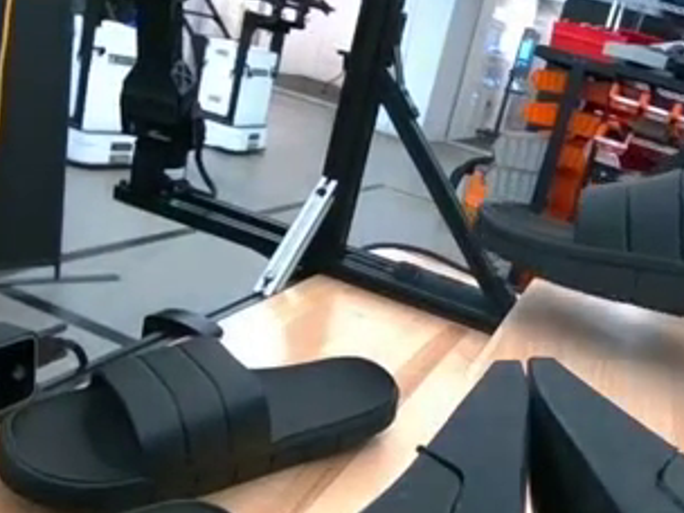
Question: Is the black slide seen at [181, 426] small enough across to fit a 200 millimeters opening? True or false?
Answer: true

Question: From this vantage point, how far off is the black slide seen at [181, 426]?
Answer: about 395 millimeters

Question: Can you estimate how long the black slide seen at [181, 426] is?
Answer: about 244 millimeters

